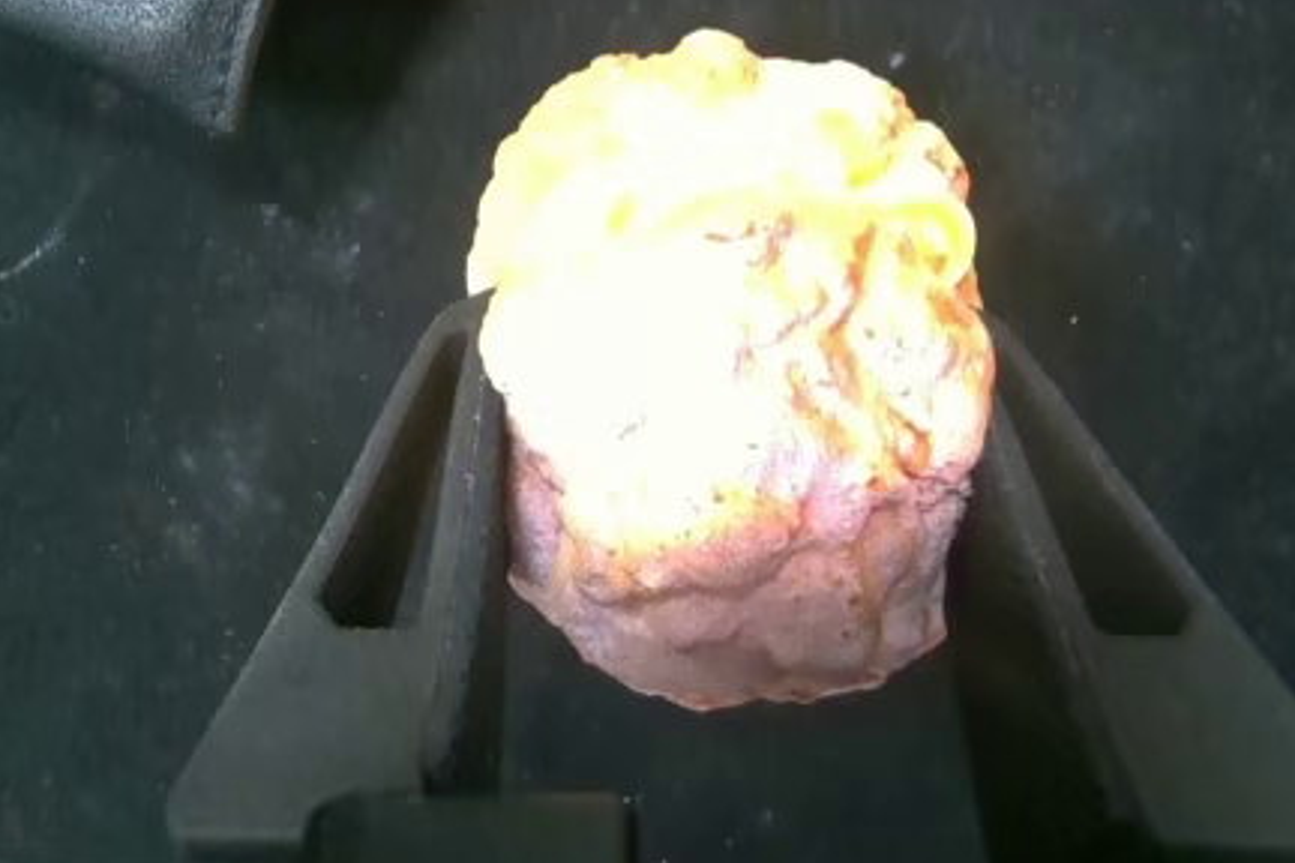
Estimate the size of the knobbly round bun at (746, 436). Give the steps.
Actual span ≈ 7.6 cm
Opposite edges: (691, 38), (784, 700)
Span in pixels = √((784 − 691)² + (700 − 38)²) = 669 px
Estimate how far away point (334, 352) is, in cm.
14.2
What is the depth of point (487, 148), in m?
0.14
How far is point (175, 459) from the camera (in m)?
0.14
